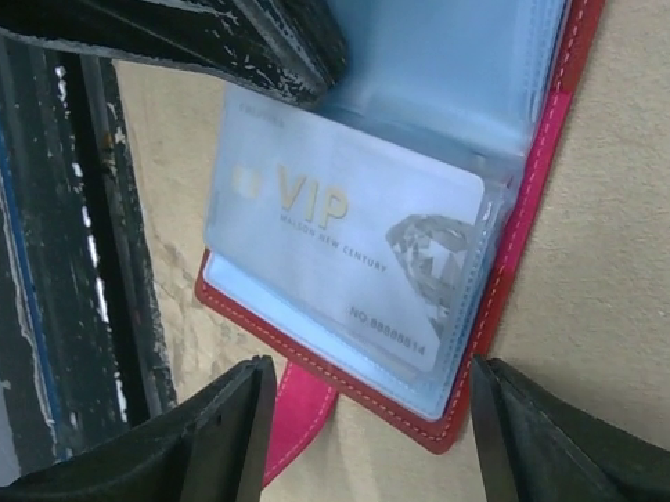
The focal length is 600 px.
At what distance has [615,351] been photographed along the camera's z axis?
13.4cm

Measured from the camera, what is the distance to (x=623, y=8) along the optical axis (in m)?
0.119

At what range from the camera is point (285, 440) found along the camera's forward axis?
0.671ft

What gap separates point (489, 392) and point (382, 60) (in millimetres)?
87

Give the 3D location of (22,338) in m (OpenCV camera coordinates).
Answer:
(-0.157, 0.044, 0.315)

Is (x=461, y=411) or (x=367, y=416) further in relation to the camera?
(x=367, y=416)

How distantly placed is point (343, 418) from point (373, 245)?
0.213ft

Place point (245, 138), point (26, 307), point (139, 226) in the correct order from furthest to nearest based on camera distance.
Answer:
1. point (26, 307)
2. point (139, 226)
3. point (245, 138)

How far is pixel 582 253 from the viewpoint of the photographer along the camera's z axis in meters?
0.134

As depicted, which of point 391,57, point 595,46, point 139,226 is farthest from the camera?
point 139,226

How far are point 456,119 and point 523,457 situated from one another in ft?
0.264

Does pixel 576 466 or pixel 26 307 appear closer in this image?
pixel 576 466

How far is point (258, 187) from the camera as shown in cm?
18.4

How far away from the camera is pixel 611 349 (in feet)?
0.440

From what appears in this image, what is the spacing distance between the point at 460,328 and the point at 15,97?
0.236m

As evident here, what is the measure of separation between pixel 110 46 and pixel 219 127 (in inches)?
1.95

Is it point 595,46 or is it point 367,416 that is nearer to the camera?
point 595,46

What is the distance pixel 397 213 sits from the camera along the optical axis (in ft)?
0.499

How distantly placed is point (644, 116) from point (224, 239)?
0.129 metres

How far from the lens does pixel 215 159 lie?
0.636 feet

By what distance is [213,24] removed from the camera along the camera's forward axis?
14.0 centimetres

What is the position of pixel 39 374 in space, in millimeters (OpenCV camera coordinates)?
(-146, 61, 310)

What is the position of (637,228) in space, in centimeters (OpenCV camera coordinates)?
(6.6, -0.5, 12.6)
